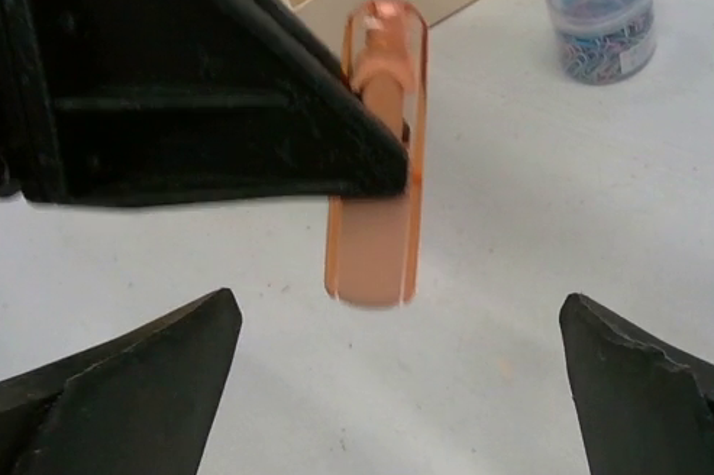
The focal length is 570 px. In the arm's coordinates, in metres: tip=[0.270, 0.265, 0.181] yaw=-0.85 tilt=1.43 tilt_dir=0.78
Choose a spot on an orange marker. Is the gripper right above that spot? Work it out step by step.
Orange marker: pixel (371, 257)
Where the gripper would land: (527, 432)
Error right in the picture ≈ -0.005 m
Error up in the picture ≈ 0.014 m
Picture right, in the arm's axes = (cos(yaw), sin(yaw)) = (cos(-0.85), sin(-0.85)) = (0.660, -0.751)
Picture up, in the arm's axes = (-sin(yaw), cos(yaw)) = (0.751, 0.660)
Move = error right × picture right + error up × picture up = -0.005 × (0.660, -0.751) + 0.014 × (0.751, 0.660) = (0.007, 0.013) m
New position = tip + move = (0.270, 0.265) + (0.007, 0.013) = (0.277, 0.278) m
Length of the move = √(0.007² + 0.013²) = 0.015 m
Lined up (within 0.02 m)? 0.015 < 0.02, so yes
